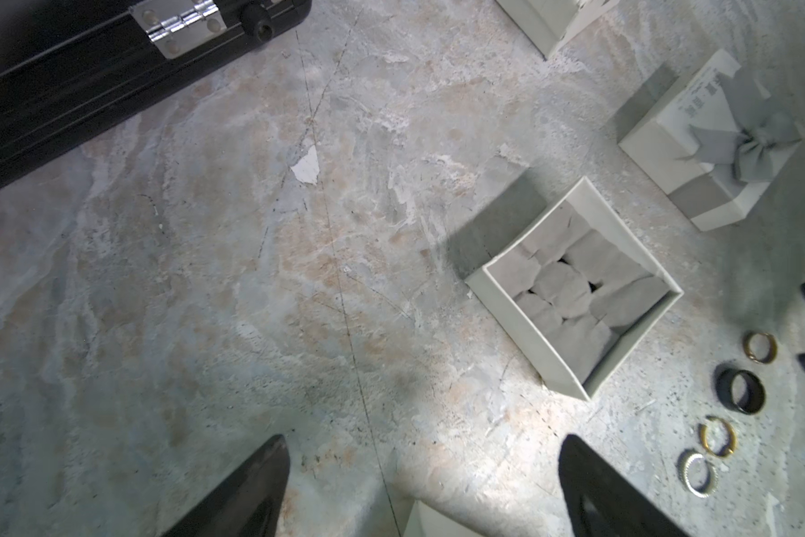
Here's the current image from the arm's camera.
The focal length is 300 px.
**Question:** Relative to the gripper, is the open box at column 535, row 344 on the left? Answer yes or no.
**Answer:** no

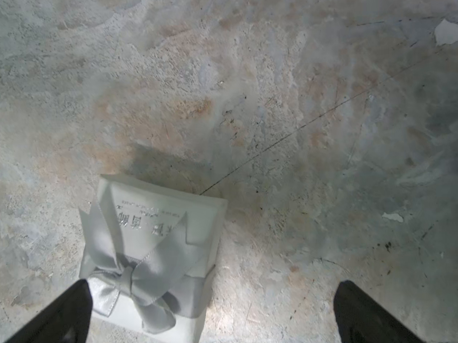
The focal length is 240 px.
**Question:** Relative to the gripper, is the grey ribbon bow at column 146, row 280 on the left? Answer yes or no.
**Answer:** yes

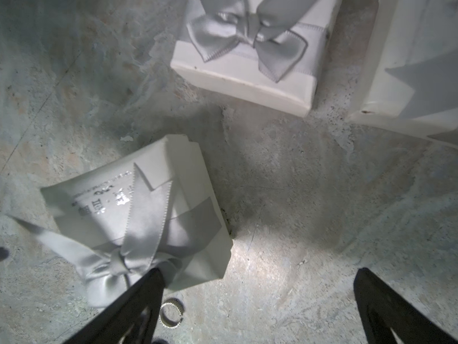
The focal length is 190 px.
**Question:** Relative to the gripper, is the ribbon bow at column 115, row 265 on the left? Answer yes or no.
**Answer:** yes

